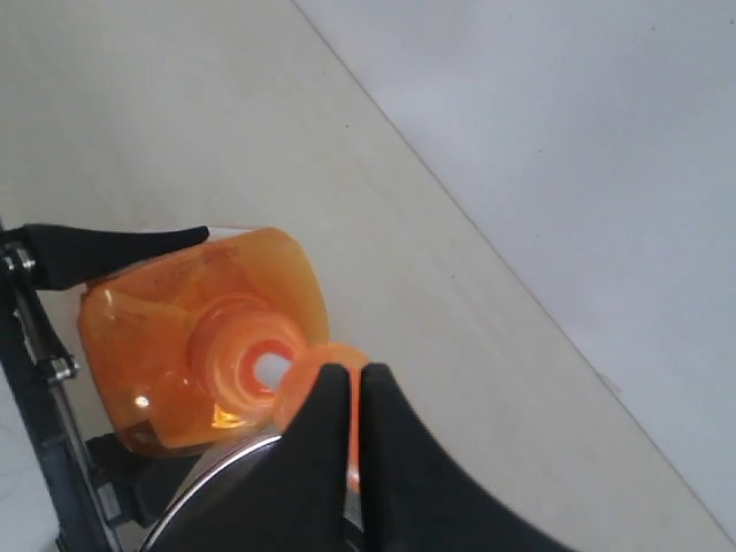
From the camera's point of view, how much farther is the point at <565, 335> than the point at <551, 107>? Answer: About 0.10 metres
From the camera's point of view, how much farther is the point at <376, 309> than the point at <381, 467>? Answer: About 0.35 metres
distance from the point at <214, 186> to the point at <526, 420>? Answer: About 0.30 metres
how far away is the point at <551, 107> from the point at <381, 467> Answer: About 0.34 metres
